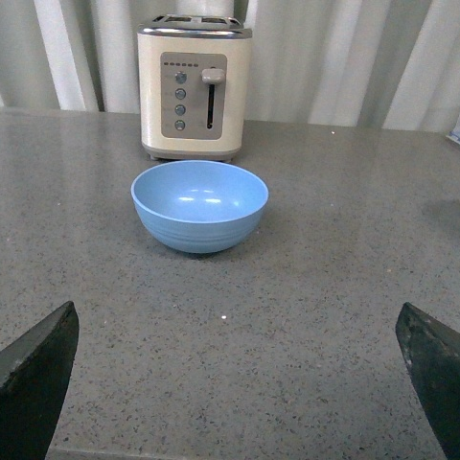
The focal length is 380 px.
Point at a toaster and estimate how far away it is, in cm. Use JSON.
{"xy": [193, 57], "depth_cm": 49.6}
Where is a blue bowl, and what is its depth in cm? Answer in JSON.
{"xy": [199, 206], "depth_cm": 44.9}
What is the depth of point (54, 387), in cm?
8.6
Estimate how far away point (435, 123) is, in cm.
77.8
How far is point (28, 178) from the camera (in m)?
0.518
